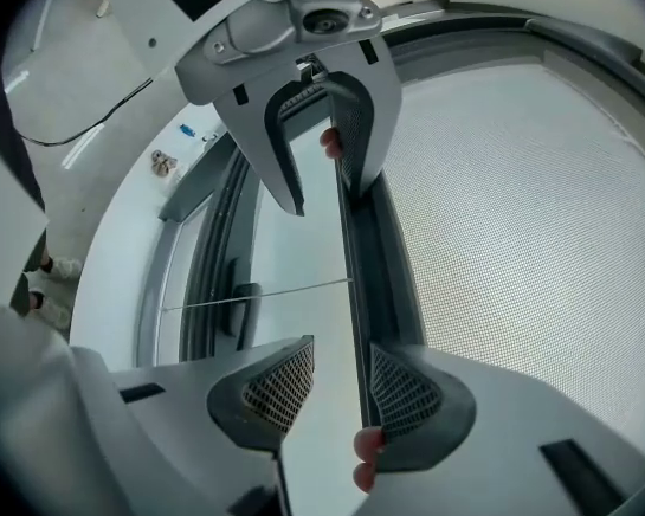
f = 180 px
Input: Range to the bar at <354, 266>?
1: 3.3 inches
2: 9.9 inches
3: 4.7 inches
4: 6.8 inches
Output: 3
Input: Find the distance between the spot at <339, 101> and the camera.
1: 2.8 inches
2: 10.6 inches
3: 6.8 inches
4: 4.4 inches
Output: 4
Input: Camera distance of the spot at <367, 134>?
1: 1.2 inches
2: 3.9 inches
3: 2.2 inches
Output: 2
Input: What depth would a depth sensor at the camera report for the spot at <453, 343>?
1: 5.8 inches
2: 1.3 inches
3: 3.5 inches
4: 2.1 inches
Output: 1
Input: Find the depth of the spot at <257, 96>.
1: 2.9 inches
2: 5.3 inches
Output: 1
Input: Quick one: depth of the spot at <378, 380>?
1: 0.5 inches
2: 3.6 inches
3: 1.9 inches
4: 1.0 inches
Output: 2
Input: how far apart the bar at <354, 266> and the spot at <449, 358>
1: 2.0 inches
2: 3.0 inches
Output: 2
